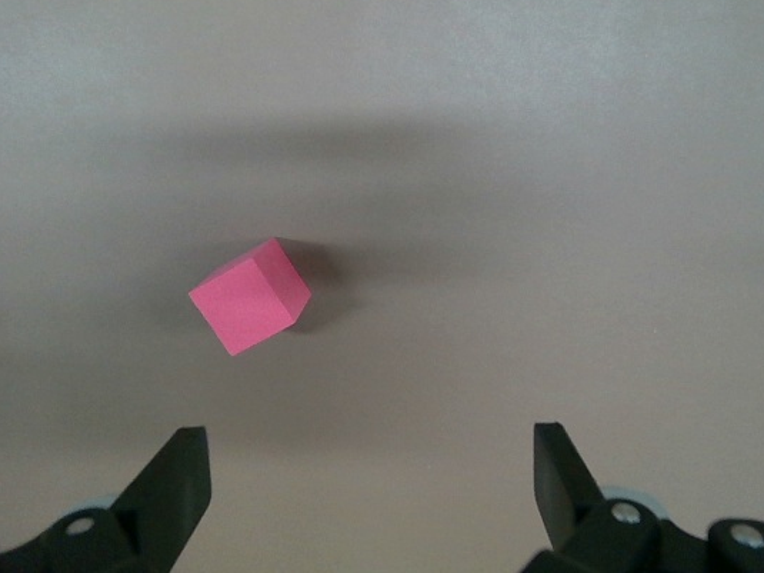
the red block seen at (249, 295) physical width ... 8.3 cm
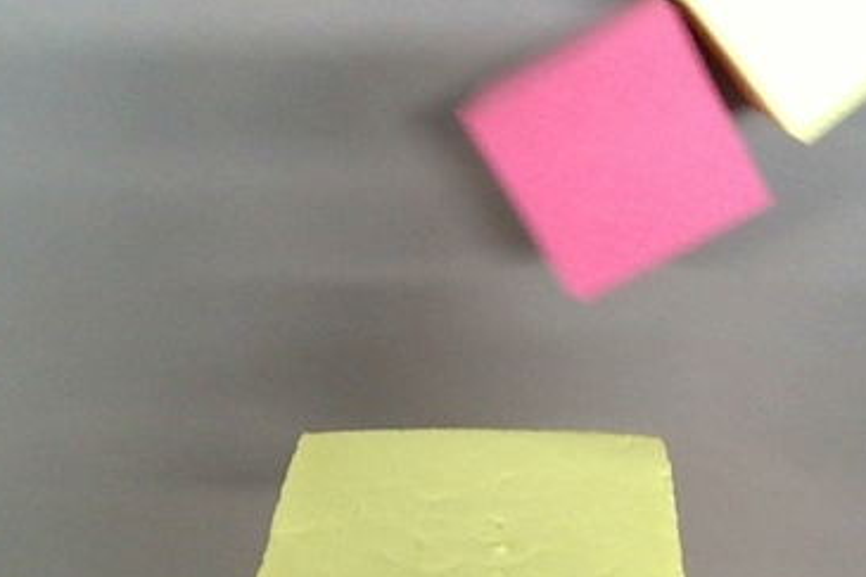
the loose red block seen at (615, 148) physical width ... 6.1 cm
